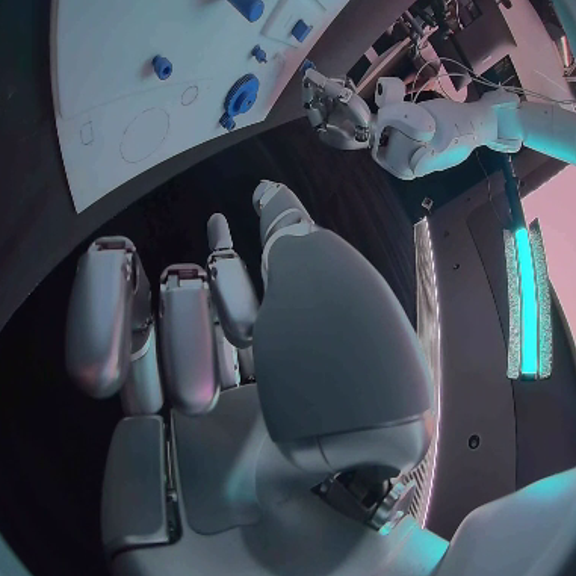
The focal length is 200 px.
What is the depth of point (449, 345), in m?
1.19
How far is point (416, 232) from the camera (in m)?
2.44
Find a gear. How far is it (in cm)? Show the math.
Location: (239, 92)
Endpoints: (223, 125), (255, 76)
Size in pixels = sqrt((255 - 223)**2 + (125 - 76)**2) = 59 px
Real size ~ 7.7 cm
Distance from the camera = focal length * real size / size in pixels = 200 * 7.7 / 59 = 26.1 cm
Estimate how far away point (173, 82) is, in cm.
15.4
